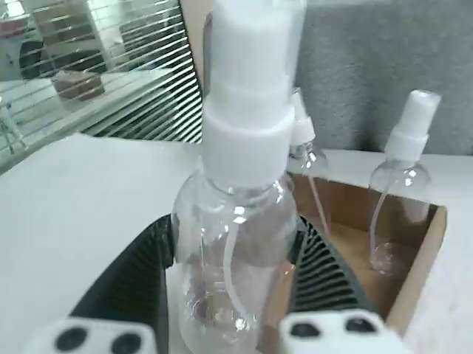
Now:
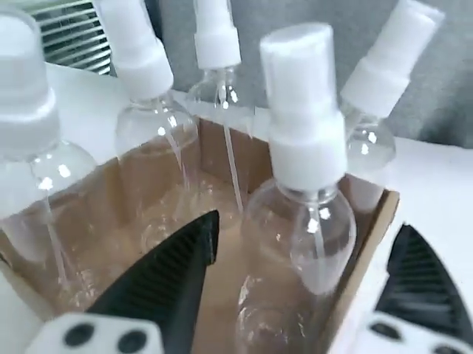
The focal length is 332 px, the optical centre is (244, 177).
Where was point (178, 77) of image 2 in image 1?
hidden
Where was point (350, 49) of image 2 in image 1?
[399, 96]
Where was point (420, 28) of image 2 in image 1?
[425, 107]
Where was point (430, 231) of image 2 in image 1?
out of view
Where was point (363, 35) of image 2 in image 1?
[407, 84]
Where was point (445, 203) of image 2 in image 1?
out of view
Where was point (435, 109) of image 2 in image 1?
out of view
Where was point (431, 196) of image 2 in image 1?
out of view
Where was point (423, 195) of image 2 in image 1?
out of view
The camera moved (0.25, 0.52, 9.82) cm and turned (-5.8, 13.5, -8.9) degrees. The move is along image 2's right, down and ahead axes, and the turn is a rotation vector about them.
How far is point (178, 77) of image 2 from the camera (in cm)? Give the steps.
In image 1: hidden, so can't triangulate
Estimated depth ~ 40.0 cm
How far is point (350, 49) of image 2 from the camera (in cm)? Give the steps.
In image 1: (399, 96)
Lens distortion: small
Without the rotation = (399, 96) rotated by (5.8, -13.5, 8.9) degrees = (327, 86)
Shift in y = 86 - 49 = 37 px
Pixels from centre = 86 - 177 = -91 px
Depth = (focal length * move down - pixels from centre * move ahead) / shift = (332 * 0.52 - (-91) * 9.82) / 37 = (172.64 - (-893.62)) / 37 = 1066.26 / 37 = 28.8 cm
